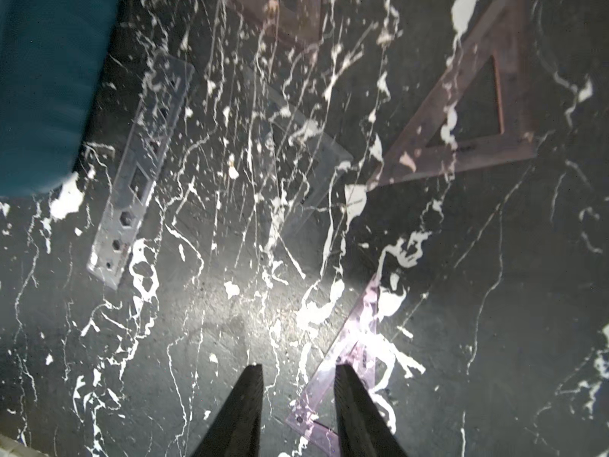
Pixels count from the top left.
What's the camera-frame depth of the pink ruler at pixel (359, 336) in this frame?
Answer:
16.3 centimetres
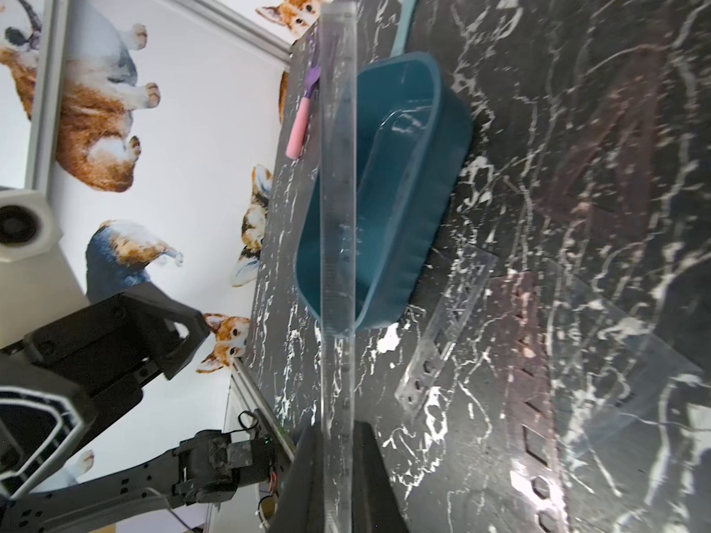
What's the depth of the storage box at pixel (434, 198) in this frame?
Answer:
26.6 centimetres
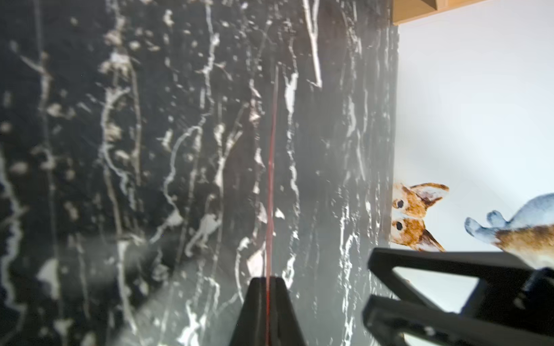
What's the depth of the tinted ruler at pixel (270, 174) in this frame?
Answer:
14.7 centimetres
